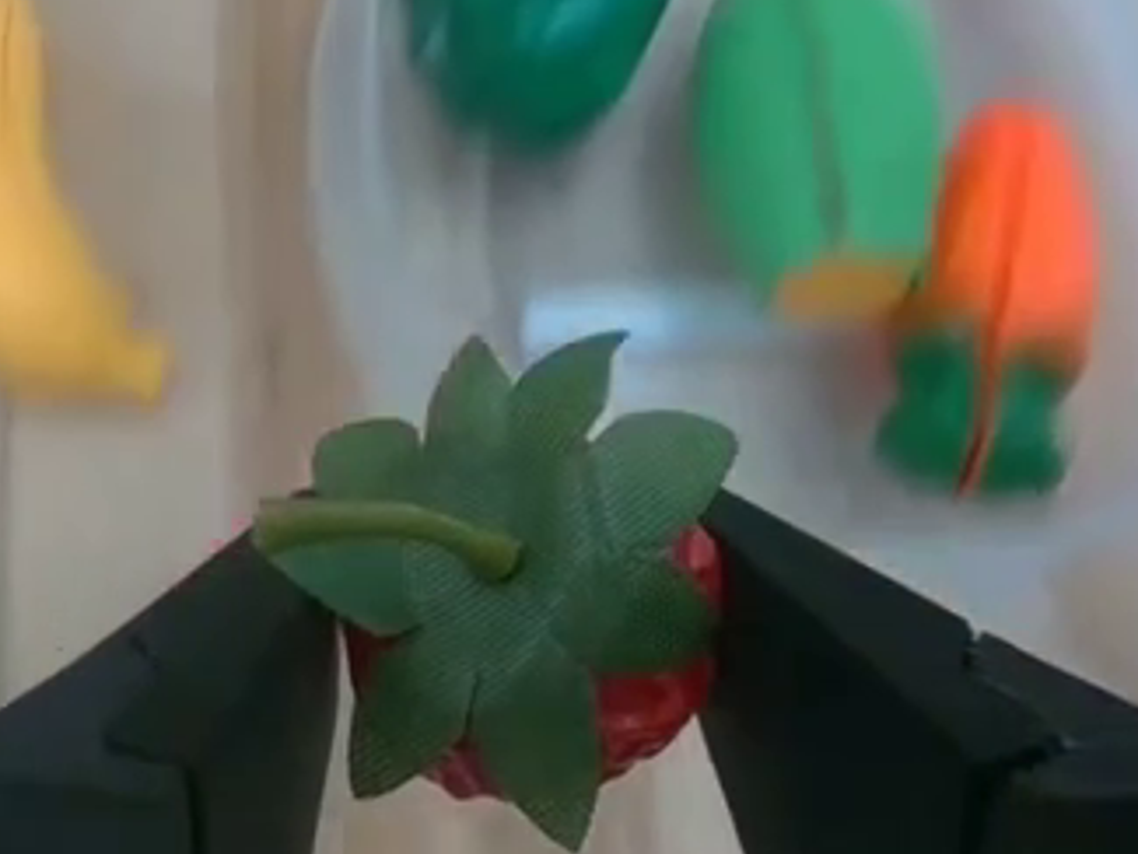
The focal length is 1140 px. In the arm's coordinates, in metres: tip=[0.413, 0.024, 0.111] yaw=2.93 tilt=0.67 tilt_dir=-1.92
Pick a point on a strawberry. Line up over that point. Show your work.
Strawberry: pixel (512, 617)
Spot straight below the gripper: (515, 532)
Gap right in the picture ≈ -0.004 m
Gap up in the picture ≈ -0.010 m
Picture right, in the arm's axes = (cos(yaw), sin(yaw)) = (cos(2.93), sin(2.93)) = (-0.978, 0.210)
Picture up, in the arm's axes = (-sin(yaw), cos(yaw)) = (-0.210, -0.978)
Move = gap right × picture right + gap up × picture up = -0.004 × (-0.978, 0.210) + (-0.010) × (-0.210, -0.978) = (0.006, 0.009) m
Goal = tip + move = (0.413, 0.024) + (0.006, 0.009) = (0.419, 0.033) m
Distance to move = √(0.006² + 0.009²) = 0.011 m
Lined up to begin with (within 0.02 m)? 0.011 < 0.02, so yes
